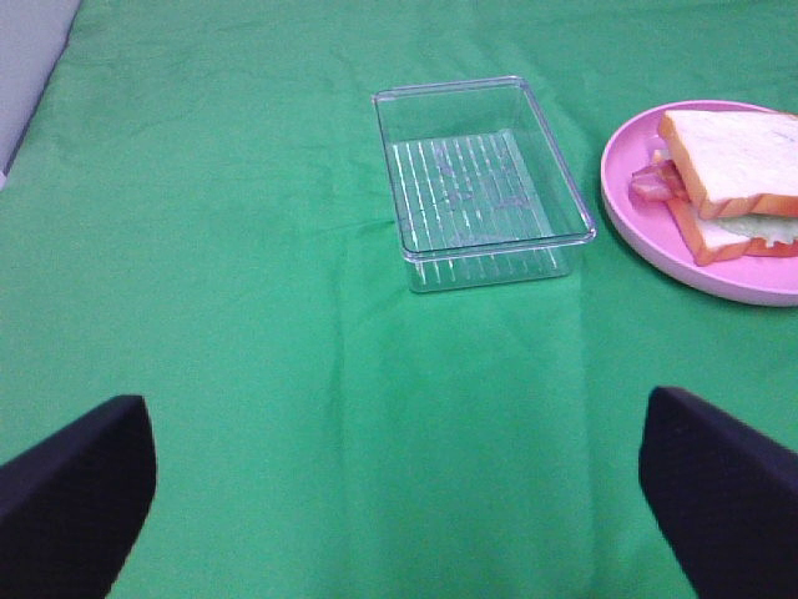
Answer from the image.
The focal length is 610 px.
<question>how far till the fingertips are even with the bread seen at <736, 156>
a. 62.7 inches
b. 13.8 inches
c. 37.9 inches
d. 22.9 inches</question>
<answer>b</answer>
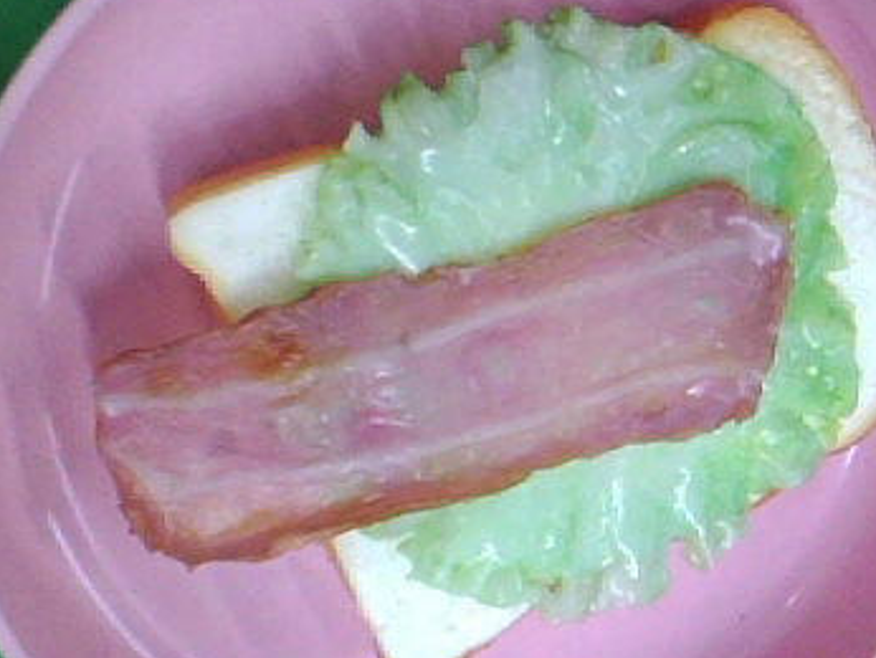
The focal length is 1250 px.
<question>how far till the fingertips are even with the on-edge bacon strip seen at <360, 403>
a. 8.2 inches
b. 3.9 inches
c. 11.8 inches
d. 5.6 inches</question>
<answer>b</answer>
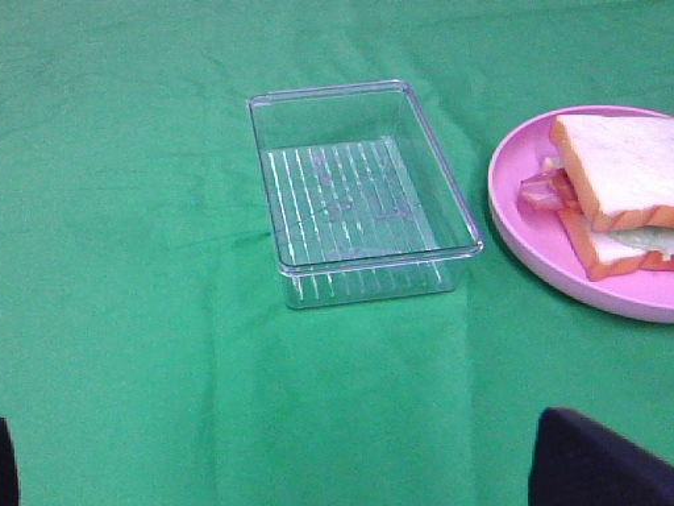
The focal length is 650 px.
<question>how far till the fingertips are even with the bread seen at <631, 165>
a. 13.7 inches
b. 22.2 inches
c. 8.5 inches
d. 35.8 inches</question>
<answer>a</answer>
